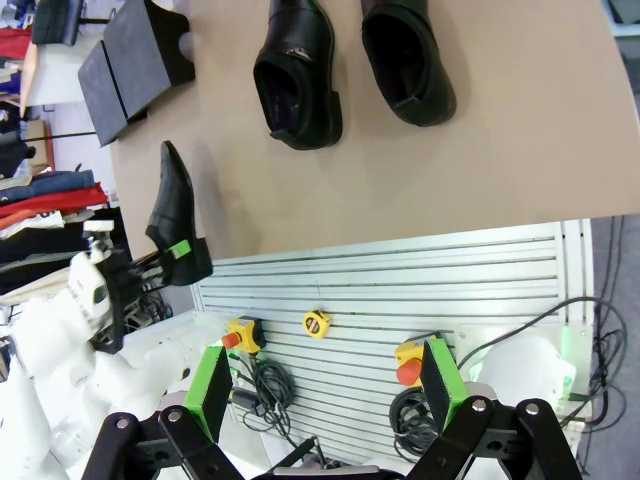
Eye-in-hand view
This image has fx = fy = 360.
depth of the spot at pixel (528,49) (cm) ... 31.6
depth of the spot at pixel (452,315) (cm) ... 59.9
depth of the spot at pixel (301,331) (cm) ... 83.7
